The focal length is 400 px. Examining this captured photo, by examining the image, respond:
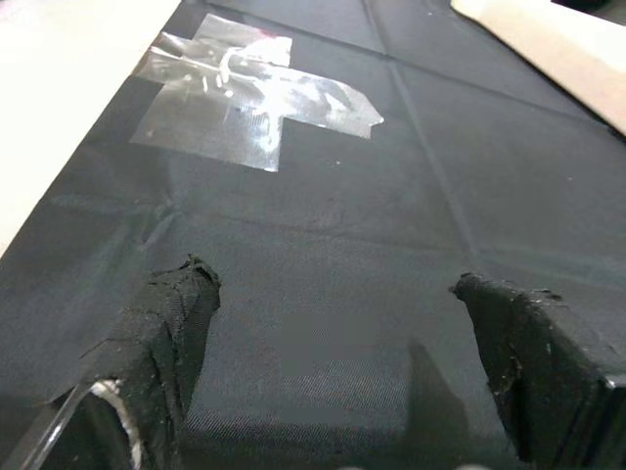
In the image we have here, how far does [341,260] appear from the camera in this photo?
15.2 cm

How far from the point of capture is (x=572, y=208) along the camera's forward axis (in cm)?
23.7

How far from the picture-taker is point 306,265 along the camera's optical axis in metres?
0.145

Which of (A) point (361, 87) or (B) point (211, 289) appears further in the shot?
(A) point (361, 87)

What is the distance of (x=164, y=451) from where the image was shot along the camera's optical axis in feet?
0.234

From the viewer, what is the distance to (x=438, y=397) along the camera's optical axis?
0.410ft

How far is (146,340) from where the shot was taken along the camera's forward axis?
6.5cm

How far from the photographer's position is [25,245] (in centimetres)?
11.8

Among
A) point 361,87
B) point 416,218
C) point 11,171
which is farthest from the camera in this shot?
point 361,87

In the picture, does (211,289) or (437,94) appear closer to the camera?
(211,289)

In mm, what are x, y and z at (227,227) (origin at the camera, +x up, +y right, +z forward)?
(2, -32, 145)

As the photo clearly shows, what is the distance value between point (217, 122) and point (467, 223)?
12.9 cm

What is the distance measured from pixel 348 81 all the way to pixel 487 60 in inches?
8.10

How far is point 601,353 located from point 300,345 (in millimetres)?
79

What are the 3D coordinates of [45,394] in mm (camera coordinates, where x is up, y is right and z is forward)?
(-38, -64, 94)

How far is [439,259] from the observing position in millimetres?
169

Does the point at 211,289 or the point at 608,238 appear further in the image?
the point at 608,238

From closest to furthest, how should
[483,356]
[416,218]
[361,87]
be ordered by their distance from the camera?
[483,356]
[416,218]
[361,87]

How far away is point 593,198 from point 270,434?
254 mm

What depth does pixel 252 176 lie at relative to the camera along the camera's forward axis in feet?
0.555

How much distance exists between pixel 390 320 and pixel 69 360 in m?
0.097

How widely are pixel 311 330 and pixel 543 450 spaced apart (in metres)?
0.071

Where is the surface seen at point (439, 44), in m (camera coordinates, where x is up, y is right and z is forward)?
(0.180, 0.118, 0.378)
